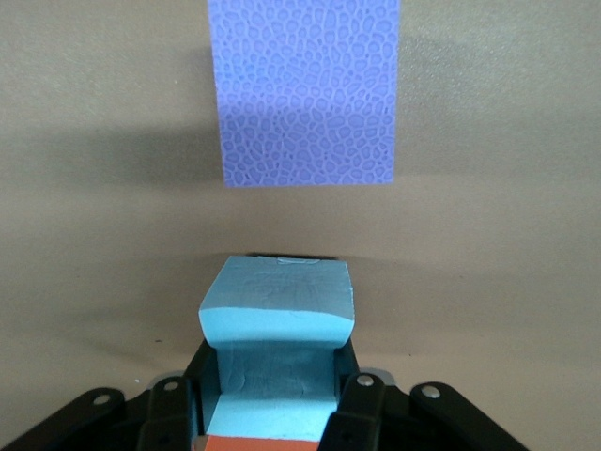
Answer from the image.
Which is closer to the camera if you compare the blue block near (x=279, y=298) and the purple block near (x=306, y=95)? The purple block sits closer.
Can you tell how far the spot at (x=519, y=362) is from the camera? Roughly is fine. Close to 20 cm.
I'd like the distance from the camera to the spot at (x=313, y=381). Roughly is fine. The depth is 15 cm.
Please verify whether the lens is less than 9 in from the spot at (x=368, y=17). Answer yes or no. yes
